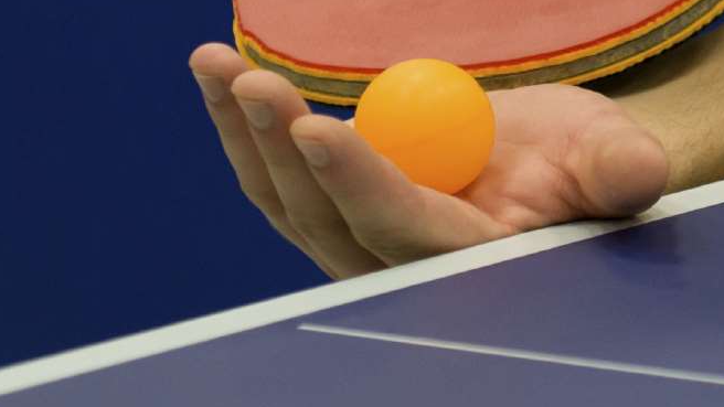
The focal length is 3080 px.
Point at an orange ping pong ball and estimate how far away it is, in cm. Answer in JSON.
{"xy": [428, 121], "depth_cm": 83.1}
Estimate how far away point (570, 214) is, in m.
0.828
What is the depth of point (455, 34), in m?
0.917
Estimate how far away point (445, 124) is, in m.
0.833
